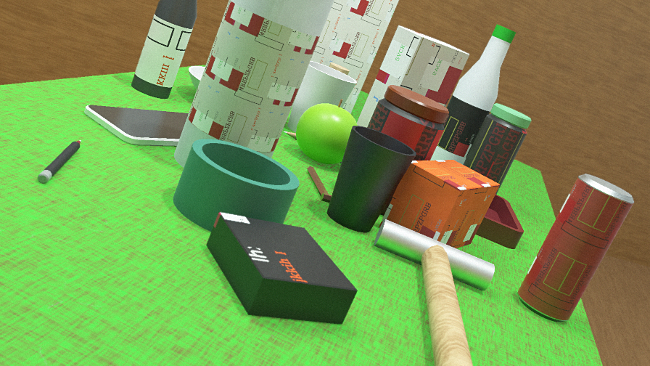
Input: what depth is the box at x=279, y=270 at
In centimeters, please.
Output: 47.2 centimetres.
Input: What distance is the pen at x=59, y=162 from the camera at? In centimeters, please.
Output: 54.9 centimetres.
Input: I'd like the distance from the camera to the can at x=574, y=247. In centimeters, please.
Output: 65.7 centimetres.
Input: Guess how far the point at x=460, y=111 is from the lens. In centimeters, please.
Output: 104.9 centimetres.
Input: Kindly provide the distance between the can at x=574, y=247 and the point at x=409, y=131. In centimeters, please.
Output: 19.9 centimetres.
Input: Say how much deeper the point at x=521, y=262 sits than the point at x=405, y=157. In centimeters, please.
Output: 15.1 centimetres.
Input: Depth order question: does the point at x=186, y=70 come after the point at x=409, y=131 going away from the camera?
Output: Yes.
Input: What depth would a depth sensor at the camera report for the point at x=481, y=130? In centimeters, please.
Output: 100.4 centimetres.
